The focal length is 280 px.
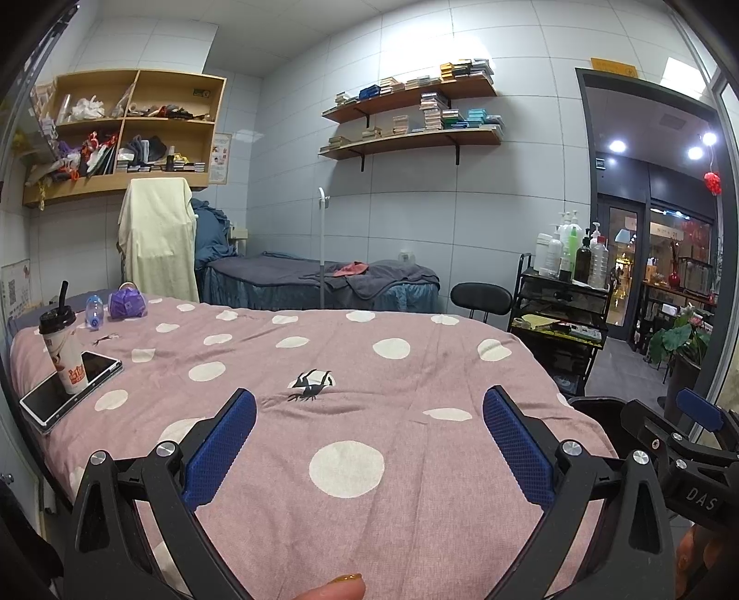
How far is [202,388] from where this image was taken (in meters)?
0.362

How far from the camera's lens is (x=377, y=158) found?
1.682 meters

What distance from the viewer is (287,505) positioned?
0.589 ft

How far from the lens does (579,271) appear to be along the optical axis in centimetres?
79.4

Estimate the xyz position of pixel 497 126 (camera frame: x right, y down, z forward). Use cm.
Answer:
(60.8, -88.3, 105.8)

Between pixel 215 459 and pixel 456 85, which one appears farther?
pixel 456 85

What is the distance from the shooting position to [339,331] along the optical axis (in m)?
0.599

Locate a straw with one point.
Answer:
[63, 294]

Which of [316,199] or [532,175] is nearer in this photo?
[532,175]

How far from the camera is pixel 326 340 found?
55.5 cm

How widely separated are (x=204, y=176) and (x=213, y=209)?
87.2 cm

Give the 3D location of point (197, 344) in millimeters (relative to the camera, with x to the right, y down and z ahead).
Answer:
(-379, 76, 535)

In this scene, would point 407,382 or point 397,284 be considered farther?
point 397,284

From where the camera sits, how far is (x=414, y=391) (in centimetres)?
43.5

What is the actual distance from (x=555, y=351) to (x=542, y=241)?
1.418 feet

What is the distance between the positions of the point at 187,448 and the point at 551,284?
100.1cm

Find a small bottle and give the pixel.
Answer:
(93,312)

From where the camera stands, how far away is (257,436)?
26.1 cm

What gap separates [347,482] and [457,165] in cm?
157.7
